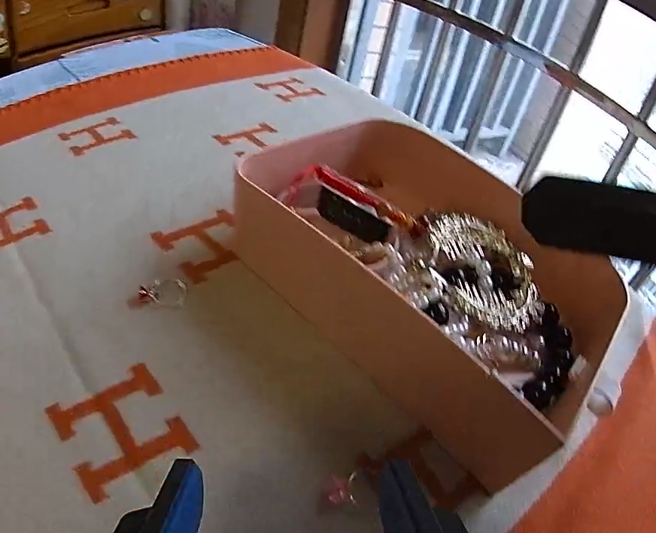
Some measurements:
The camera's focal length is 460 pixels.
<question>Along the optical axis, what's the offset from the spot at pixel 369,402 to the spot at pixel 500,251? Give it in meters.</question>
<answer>0.059</answer>
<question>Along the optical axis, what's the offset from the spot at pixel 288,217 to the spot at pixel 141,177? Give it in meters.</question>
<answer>0.079</answer>
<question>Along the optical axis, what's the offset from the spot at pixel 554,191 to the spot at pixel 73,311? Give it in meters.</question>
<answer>0.082</answer>
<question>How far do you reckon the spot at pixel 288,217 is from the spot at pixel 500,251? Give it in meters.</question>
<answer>0.123</answer>
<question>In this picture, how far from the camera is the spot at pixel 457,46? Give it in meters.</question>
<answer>0.704</answer>
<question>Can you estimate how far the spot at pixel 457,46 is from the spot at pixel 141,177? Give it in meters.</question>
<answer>0.639</answer>
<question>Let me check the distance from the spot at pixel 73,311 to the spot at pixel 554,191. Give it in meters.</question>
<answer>0.191</answer>
